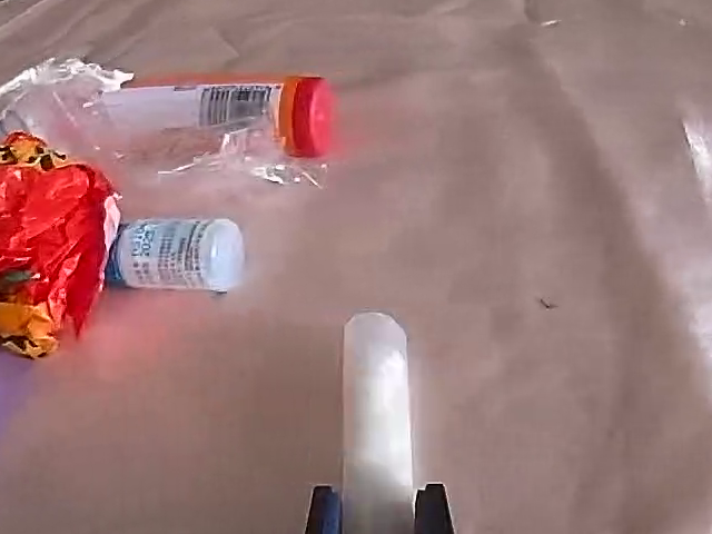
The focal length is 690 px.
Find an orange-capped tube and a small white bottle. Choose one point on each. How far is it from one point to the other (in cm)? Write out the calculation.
Orange-capped tube: at (228, 108), depth ≈ 21.6 cm
Small white bottle: at (178, 256), depth ≈ 17.0 cm
Offset in the image plane ≈ 5.6 cm
Depth offset = 21.6 - 17.0 = 4.6 cm
Total distance = √(offset in the image plane² + depth offset²) = √(5.6² + 4.6²) = 7.2 cm
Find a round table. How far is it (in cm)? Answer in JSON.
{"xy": [706, 303], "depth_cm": 16.3}
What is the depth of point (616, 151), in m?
0.217
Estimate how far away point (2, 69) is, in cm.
33.7
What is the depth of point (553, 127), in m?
0.231
